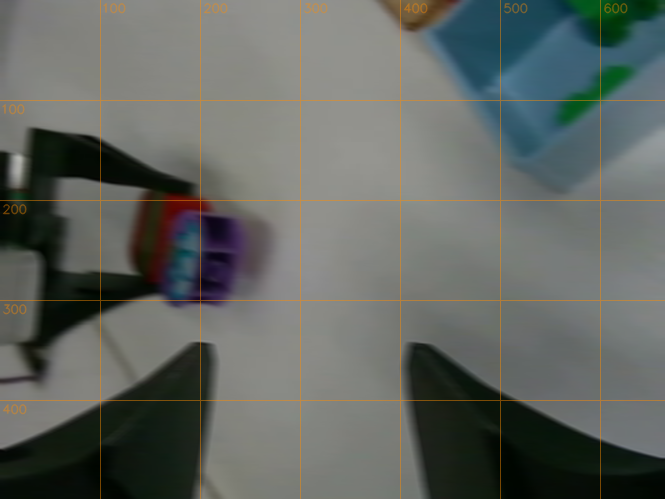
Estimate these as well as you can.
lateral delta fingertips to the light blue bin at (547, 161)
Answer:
Right by 3.6 inches
